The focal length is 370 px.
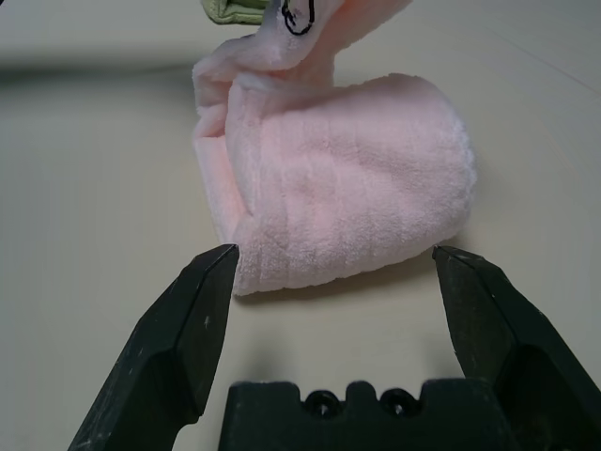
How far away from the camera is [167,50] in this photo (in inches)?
13.60

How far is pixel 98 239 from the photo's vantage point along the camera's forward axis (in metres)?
0.18

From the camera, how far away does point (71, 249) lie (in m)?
0.17

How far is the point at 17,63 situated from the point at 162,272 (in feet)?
0.83

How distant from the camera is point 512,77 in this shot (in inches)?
15.80

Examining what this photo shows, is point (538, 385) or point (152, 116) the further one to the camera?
point (152, 116)

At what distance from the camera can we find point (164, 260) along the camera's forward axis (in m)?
0.18

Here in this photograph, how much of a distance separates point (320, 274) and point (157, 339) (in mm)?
99

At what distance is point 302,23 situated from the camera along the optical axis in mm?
182

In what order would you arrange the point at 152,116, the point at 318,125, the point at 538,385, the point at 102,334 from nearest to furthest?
the point at 538,385 → the point at 102,334 → the point at 318,125 → the point at 152,116

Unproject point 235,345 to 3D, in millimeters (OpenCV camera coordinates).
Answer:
(-24, 49, 151)

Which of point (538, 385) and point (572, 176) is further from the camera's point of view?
point (572, 176)

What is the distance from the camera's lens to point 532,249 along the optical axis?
0.21 metres

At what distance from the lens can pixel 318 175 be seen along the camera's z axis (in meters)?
0.17

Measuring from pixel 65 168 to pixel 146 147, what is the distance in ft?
0.15

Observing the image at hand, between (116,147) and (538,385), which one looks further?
(116,147)

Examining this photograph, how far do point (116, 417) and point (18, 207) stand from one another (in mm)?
172

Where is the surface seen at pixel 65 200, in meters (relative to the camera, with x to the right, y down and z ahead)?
(-0.122, -0.014, 0.195)

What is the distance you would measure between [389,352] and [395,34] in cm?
42.6

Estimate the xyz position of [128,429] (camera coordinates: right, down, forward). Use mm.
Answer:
(-30, 36, 66)

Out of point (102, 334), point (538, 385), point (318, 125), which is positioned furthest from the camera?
point (318, 125)

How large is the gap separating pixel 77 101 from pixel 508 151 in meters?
0.33

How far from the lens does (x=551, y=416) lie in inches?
2.71
